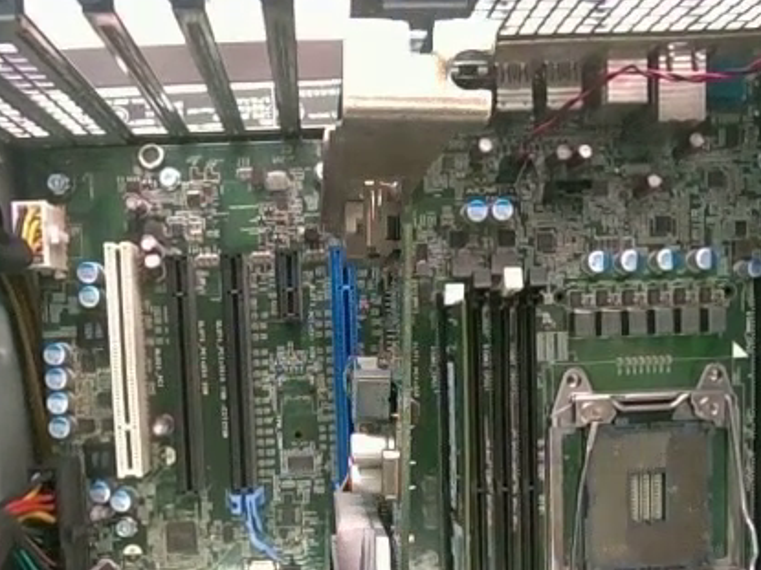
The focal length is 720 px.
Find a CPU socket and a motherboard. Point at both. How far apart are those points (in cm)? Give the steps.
CPU socket: pixel (648, 503), depth ≈ 28.2 cm
Motherboard: pixel (607, 328), depth ≈ 27.5 cm
Difference in the image plane ≈ 7.0 cm
Depth difference = 28.2 - 27.5 = 0.7 cm
Distance = sqrt(difference in the image plane^2 + depth difference^2) = sqrt(7.0^2 + 0.7^2) = 7.0 cm
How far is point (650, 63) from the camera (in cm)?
24.4
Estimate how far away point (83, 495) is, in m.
0.27
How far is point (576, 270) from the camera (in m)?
0.28
